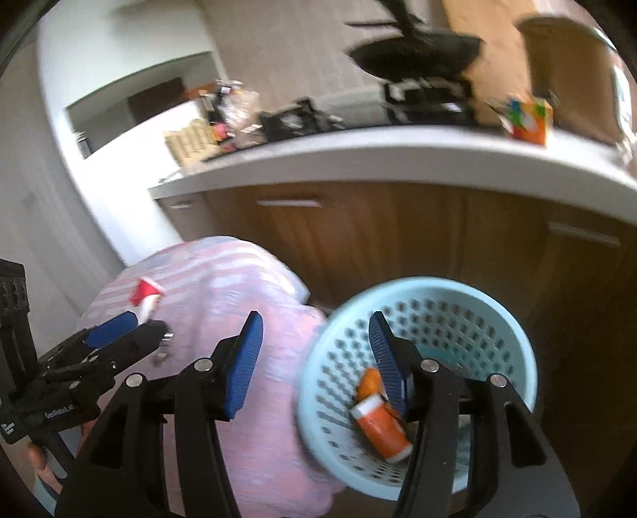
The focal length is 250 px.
Operator: Under 1m from the camera, the surface at (x=248, y=209)?
Robot: yes
Operator: Which is the far one, the surface at (x=386, y=81) or the surface at (x=275, y=322)?
Robot: the surface at (x=386, y=81)
Operator: For my depth test, please say which of the surface at (x=274, y=449) and the surface at (x=271, y=232) is the farther object.
Robot: the surface at (x=271, y=232)
Operator: From where this photo was taken, how far away is the surface at (x=385, y=87), in metres? Roughly is fine.
Robot: approx. 0.46m
Operator: Range to the surface at (x=469, y=97), in metres? Roughly is fine.
Robot: approx. 0.37m
